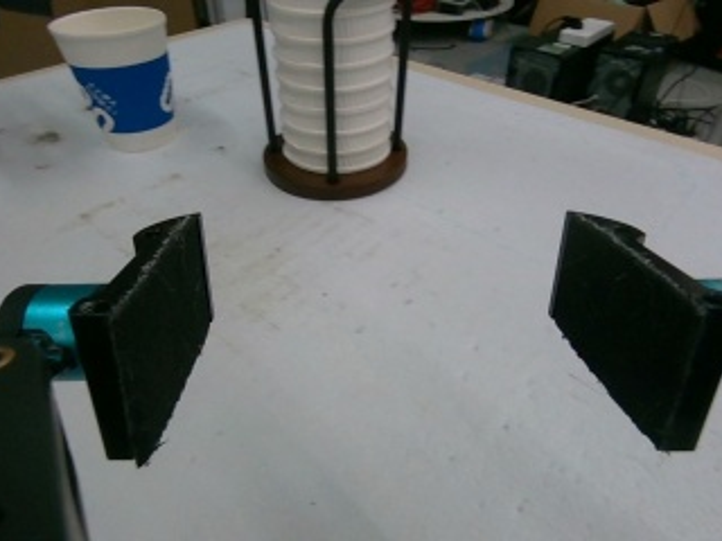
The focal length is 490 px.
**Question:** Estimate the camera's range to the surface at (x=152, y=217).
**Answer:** Approximately 31.7 cm

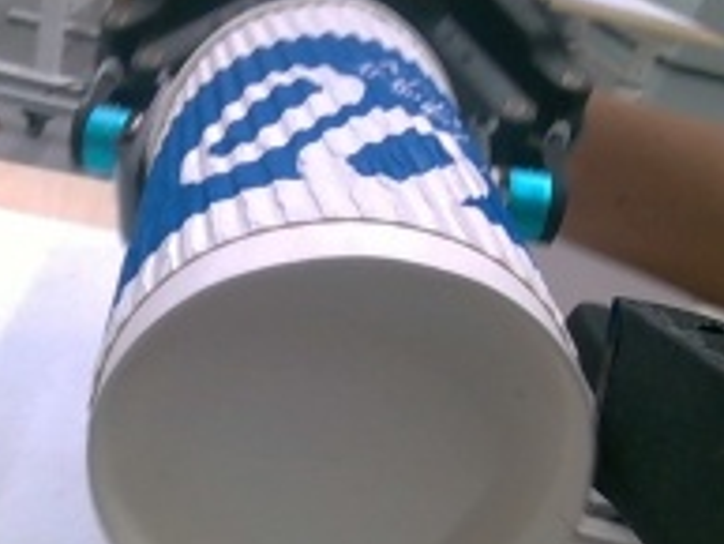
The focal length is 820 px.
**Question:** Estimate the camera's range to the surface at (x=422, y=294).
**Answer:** Approximately 8.1 cm

